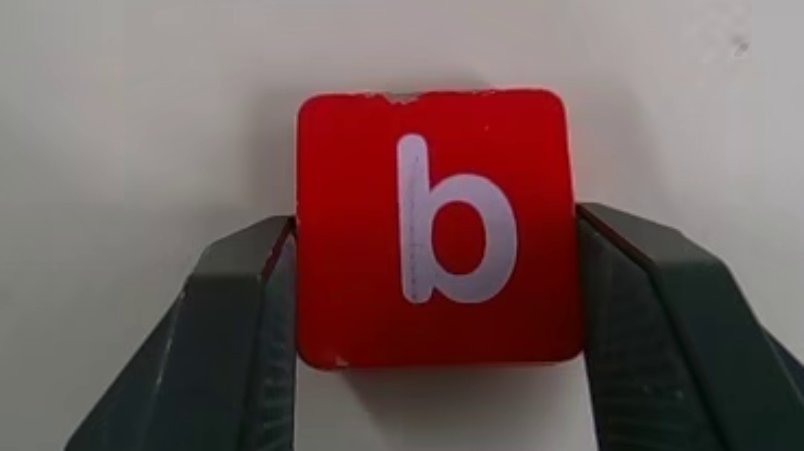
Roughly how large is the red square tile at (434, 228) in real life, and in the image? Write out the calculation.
Real size ≈ 3.1 cm
Edge pixels: (300, 233), (574, 224)
Size in pixels = √((574 - 300)² + (233 - 224)²) = 274 px
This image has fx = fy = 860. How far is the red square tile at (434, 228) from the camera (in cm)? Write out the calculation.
Depth = focal length × real size / size in pixels = 860 × 3.1 / 274 = 9.7 cm
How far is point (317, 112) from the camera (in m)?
0.10
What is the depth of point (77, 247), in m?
0.11
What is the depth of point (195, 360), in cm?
6.9
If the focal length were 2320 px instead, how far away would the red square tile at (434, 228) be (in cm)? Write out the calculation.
Depth = focal length × real size / size in pixels = 2320 × 3.1 / 274 = 26.2 cm
